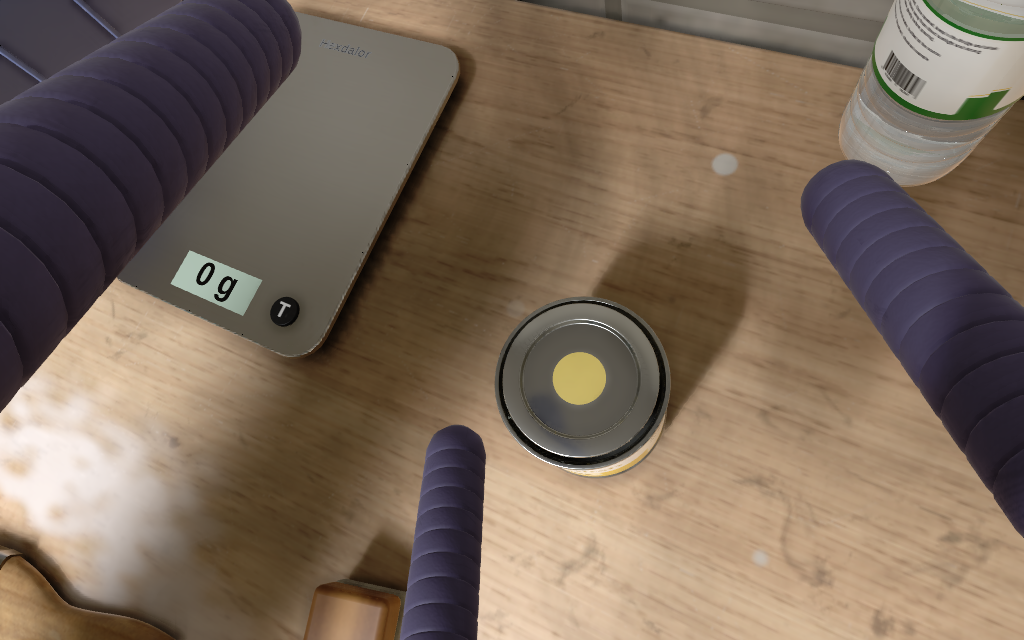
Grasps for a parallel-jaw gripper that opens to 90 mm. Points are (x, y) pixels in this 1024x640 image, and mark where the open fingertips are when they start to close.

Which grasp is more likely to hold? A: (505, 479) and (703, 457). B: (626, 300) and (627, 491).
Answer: B

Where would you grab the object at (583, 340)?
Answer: [[500, 436], [673, 344]]

